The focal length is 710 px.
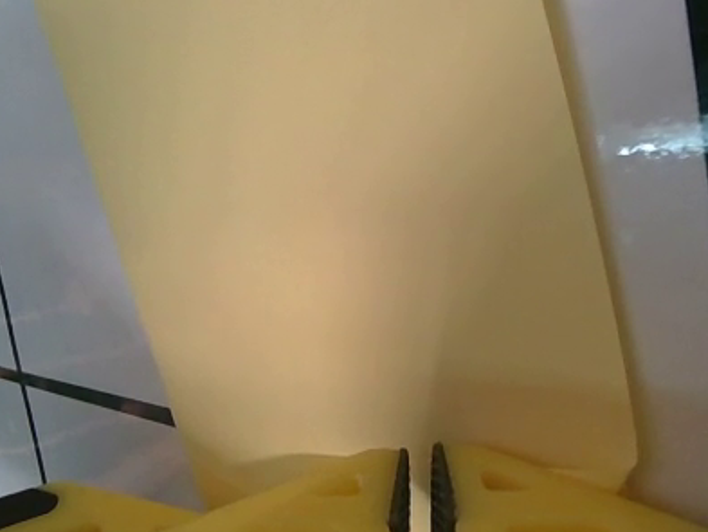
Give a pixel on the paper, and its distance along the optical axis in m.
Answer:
[319, 141], 0.099 m

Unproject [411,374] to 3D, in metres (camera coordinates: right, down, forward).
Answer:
(0.008, 0.014, 0.096)

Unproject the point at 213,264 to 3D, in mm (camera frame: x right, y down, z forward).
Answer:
(-24, 0, 126)

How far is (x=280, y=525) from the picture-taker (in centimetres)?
7.2

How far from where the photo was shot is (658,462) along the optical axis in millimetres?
73

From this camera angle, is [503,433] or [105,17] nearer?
[503,433]

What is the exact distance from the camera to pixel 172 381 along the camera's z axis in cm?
14.6

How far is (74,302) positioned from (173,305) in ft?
0.15

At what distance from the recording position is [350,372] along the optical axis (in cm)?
10.6

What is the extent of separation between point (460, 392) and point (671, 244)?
0.113ft

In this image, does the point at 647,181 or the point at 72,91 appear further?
the point at 72,91

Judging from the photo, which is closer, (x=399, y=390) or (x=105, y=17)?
(x=399, y=390)

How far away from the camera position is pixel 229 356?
12.9 centimetres

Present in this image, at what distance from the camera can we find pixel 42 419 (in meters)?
0.21

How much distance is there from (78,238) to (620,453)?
0.13 metres

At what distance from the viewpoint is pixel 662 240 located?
0.221 ft

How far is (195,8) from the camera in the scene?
0.11 meters

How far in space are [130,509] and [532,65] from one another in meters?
0.10
